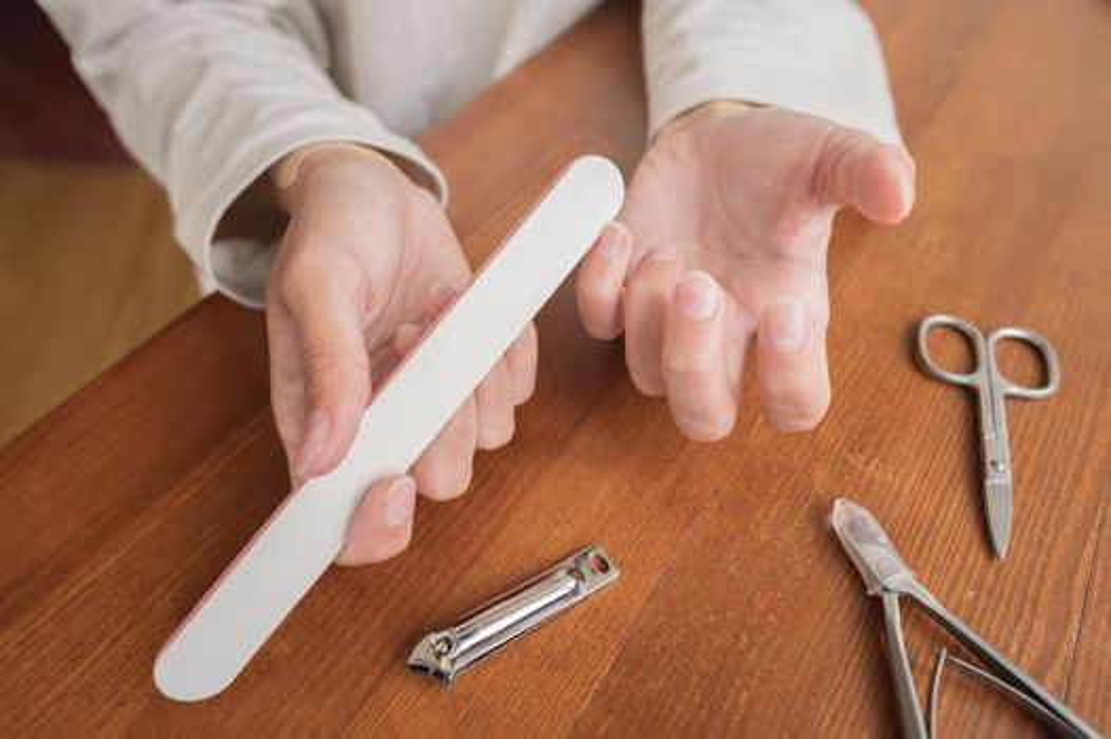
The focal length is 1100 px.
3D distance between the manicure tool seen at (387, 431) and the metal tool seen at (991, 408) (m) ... 0.192
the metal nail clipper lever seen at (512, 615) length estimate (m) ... 0.062
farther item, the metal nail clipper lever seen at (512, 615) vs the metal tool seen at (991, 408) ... metal tool
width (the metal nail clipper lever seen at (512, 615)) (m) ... 0.012
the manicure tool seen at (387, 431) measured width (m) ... 0.018
